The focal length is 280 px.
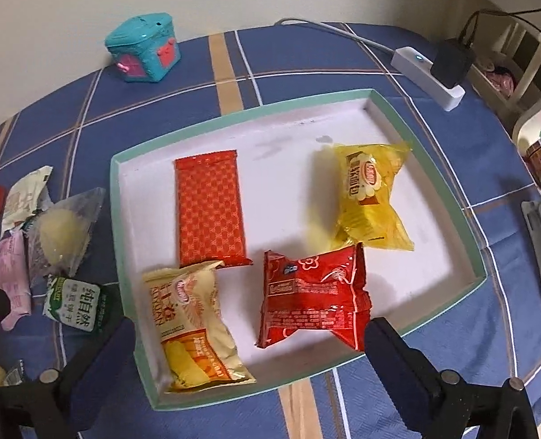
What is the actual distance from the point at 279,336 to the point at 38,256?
9.07 inches

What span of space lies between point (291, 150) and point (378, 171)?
3.90 inches

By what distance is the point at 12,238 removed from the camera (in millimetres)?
198

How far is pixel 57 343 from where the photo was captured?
7.21 inches

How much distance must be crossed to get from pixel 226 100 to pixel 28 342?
0.352 meters

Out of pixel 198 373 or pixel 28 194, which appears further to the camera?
pixel 28 194

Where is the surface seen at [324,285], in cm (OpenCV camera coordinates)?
(3.4, 4.2, 16.9)

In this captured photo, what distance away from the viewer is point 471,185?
259 millimetres

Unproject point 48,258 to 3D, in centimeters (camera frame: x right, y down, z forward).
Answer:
(-20.4, 3.3, 19.1)

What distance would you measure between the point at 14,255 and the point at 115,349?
0.796 ft

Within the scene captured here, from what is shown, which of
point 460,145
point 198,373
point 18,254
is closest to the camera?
point 198,373

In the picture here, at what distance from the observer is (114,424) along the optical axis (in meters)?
0.156

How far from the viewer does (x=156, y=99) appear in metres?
0.309

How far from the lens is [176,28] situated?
355mm

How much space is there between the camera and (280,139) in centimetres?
27.3

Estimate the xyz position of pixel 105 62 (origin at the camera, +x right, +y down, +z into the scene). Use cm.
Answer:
(-27.7, -28.1, 35.8)

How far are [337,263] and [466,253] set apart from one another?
14.3 cm

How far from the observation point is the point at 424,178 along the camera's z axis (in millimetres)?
245

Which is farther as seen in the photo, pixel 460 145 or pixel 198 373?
pixel 460 145

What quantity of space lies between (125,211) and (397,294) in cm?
25.5

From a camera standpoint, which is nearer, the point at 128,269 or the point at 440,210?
the point at 128,269

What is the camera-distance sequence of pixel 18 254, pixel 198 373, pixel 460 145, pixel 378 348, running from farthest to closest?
pixel 460 145 > pixel 18 254 > pixel 198 373 > pixel 378 348

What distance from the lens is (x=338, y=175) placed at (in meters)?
0.256
